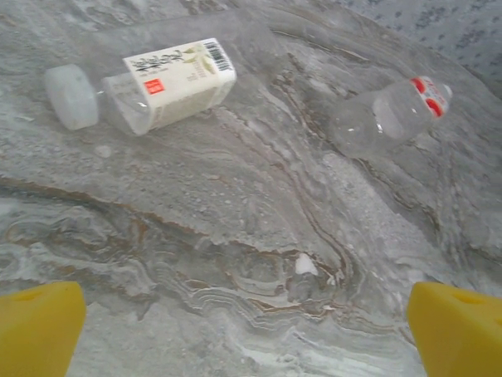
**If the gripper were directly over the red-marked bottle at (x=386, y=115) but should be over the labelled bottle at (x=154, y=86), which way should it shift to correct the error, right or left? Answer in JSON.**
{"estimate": "left"}

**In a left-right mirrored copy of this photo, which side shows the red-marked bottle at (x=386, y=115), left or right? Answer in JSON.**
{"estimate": "left"}

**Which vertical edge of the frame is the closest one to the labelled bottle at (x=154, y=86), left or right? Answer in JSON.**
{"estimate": "left"}

